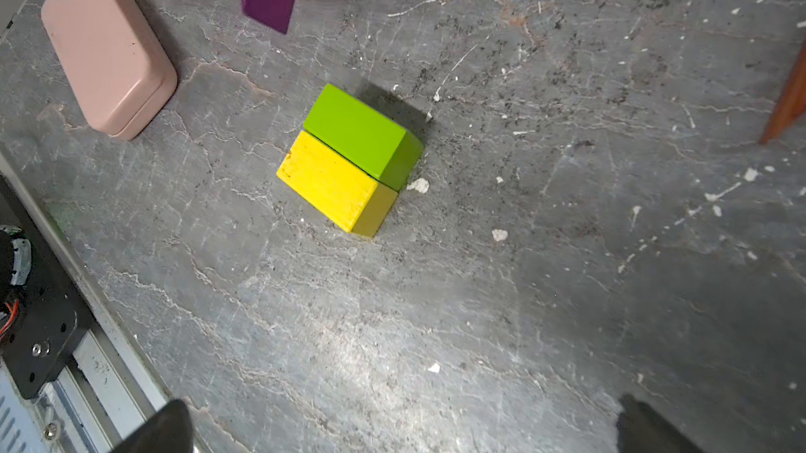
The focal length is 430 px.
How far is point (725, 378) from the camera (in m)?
0.178
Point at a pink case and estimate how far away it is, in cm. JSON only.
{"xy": [118, 66], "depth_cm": 31.8}
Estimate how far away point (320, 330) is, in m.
0.247
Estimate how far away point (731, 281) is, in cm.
18.5
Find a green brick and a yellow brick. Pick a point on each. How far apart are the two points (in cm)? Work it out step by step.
Green brick: at (369, 138), depth ≈ 22.9 cm
Yellow brick: at (352, 199), depth ≈ 22.5 cm
Offset across the image ≈ 3.1 cm
Depth offset = 22.9 - 22.5 = 0.4 cm
Distance = √(offset across the image² + depth offset²) = √(3.1² + 0.4²) = 3.1 cm
